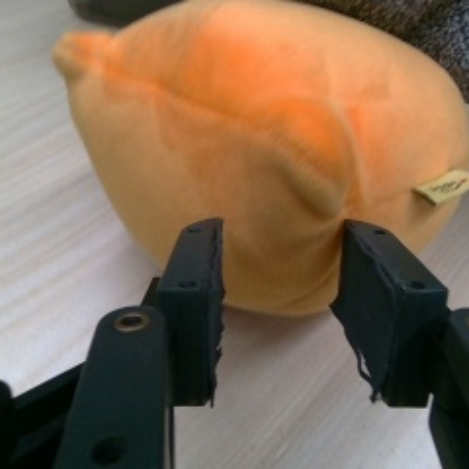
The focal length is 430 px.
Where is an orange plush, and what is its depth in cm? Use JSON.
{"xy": [272, 147], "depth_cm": 11.6}
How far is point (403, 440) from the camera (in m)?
0.151
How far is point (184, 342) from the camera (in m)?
0.076
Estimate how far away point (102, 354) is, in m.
0.062
